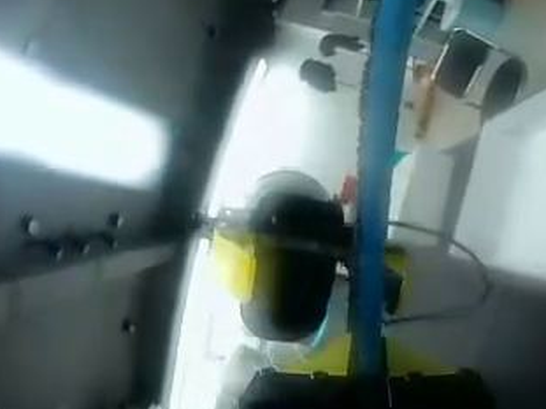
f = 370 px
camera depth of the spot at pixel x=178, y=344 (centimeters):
466
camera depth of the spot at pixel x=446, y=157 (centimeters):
107
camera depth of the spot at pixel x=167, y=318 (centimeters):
492
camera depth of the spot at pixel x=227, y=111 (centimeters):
482
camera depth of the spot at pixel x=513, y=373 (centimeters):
46
